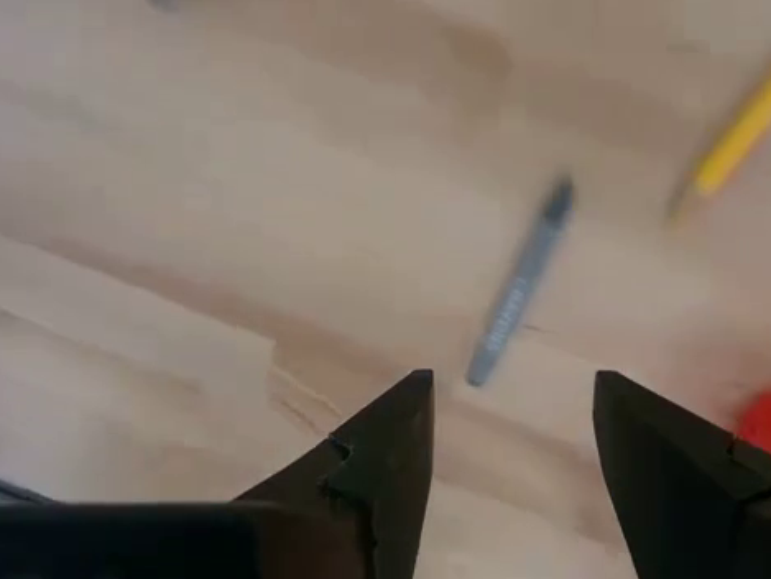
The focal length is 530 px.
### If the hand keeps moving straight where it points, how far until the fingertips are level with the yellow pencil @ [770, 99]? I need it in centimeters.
~5.5 centimeters.

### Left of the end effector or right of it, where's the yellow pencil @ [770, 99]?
Right.

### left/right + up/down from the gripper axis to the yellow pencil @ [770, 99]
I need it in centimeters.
Right by 7.0 centimeters, up by 5.6 centimeters.

